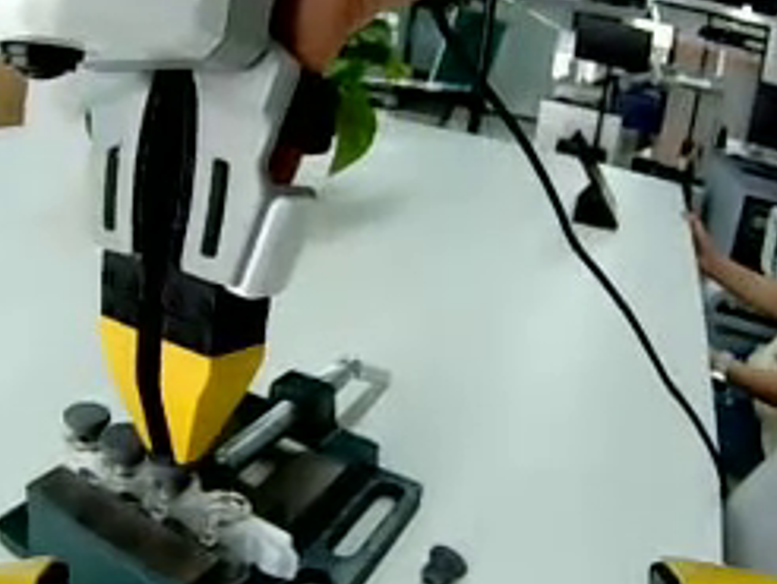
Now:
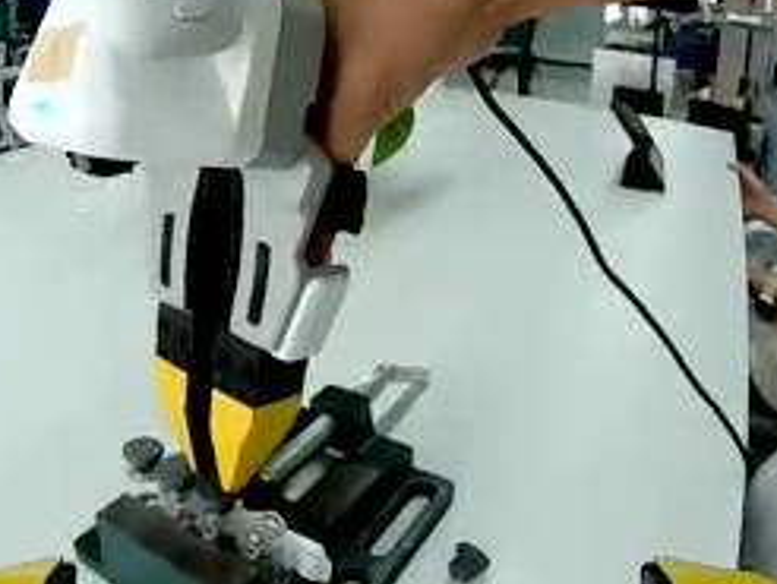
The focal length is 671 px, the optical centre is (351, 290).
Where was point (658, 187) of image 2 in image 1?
[611, 225]
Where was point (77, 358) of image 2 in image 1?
[12, 332]
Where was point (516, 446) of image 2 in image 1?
[483, 453]
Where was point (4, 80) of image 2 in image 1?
out of view
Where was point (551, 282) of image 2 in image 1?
[508, 300]
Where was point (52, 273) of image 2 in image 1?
out of view
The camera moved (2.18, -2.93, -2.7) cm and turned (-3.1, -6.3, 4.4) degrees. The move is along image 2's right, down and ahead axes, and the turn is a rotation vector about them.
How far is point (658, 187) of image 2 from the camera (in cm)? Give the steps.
Match in image 1: (611, 225)
Lens distortion: too large to triangulate
Depth ≈ 91.5 cm
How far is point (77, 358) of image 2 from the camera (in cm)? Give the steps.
Match in image 1: (12, 332)
Lens distortion: too large to triangulate
Depth ≈ 47.5 cm
